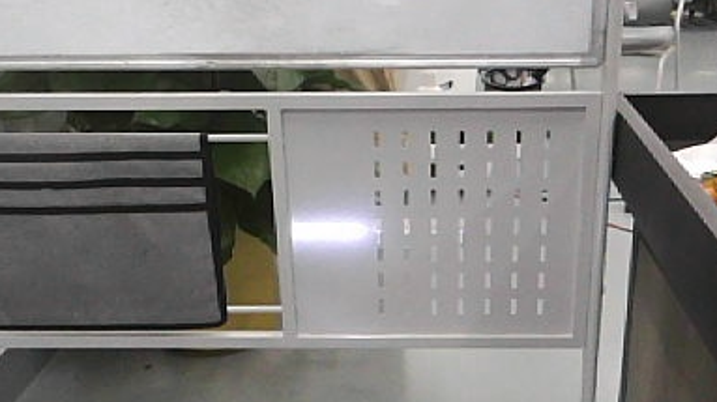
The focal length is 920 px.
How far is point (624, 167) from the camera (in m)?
1.206
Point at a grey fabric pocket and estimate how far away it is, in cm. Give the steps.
Position in the image: (83, 232)
Edges: (70, 136), (72, 328)
Apparent span = √((72 - 70)² + (328 - 136)²) = 192 px
Physical span ≈ 29.4 cm
Depth = focal length × physical span / apparent span = 920 × 29.4 / 192 = 140.9 cm
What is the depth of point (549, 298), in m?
1.388
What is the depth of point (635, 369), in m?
1.364
